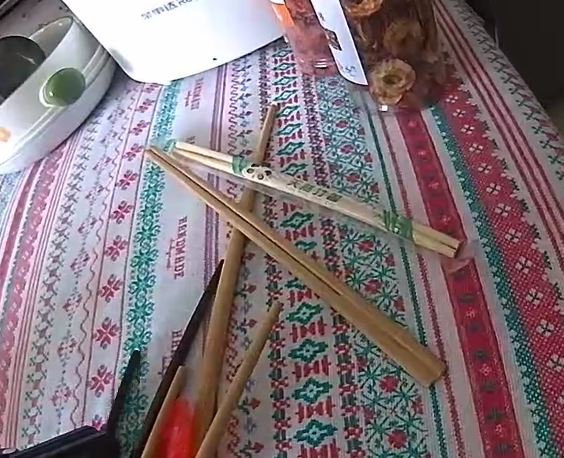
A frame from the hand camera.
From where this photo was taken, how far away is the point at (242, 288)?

23cm.

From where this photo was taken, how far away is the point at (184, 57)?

34cm.

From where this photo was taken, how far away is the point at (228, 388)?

19cm.

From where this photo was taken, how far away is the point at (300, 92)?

30cm.

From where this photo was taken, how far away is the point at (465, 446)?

15cm.

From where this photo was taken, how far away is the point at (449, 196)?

21cm.

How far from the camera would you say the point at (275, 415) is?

18cm.

